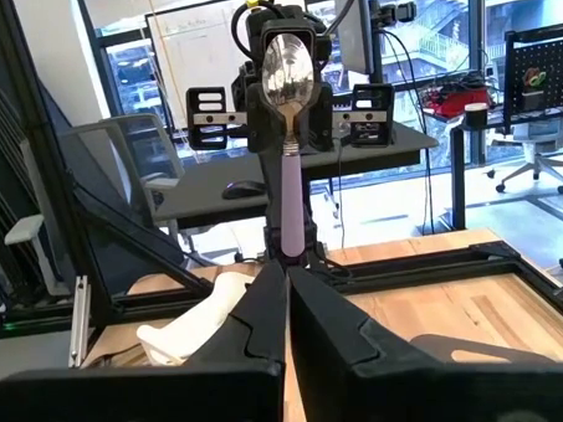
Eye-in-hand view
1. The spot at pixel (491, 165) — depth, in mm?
The depth of the spot at pixel (491, 165) is 3639 mm.
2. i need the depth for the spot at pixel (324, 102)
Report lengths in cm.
The spot at pixel (324, 102) has a depth from the camera of 35.6 cm.
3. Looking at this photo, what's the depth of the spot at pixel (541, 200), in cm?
The spot at pixel (541, 200) sits 293.8 cm from the camera.
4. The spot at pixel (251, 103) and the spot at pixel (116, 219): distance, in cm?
distance from the spot at pixel (251, 103) to the spot at pixel (116, 219) is roughly 45.5 cm
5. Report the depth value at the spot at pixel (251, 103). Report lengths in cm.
The distance between the lens and the spot at pixel (251, 103) is 34.9 cm.
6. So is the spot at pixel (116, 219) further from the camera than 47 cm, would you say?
Yes
